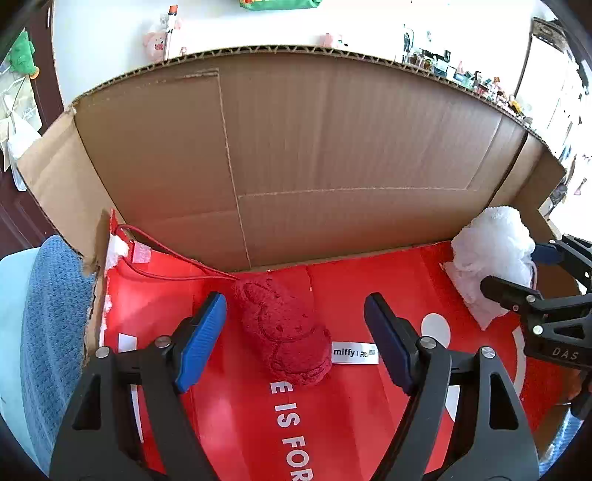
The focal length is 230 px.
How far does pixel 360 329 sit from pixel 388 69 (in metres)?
0.144

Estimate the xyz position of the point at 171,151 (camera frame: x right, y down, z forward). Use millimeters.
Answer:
(-50, -35, 79)

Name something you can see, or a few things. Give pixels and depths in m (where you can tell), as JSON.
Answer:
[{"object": "red Miffy-shaped sponge", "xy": [287, 329], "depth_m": 0.108}, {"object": "cardboard box", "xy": [296, 148], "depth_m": 0.091}, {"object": "red bag", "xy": [237, 414], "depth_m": 0.095}, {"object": "pouf", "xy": [492, 255]}]

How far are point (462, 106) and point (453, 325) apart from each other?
0.502ft

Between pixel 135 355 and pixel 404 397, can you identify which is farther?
pixel 404 397

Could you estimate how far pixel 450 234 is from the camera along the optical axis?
0.593 ft

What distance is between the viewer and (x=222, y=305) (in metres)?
0.108

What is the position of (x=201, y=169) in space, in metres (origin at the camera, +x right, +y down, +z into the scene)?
(-0.040, -0.029, 0.090)

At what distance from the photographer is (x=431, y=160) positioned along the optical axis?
0.107 meters

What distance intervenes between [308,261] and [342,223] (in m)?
0.041

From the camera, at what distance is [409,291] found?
15.4cm

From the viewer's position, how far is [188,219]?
110 millimetres

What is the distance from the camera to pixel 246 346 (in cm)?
12.3

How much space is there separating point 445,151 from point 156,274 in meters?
0.180

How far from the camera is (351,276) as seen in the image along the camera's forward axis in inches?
6.22

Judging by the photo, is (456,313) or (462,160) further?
(456,313)

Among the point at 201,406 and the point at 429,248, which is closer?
the point at 201,406

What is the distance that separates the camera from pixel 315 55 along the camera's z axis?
61 mm
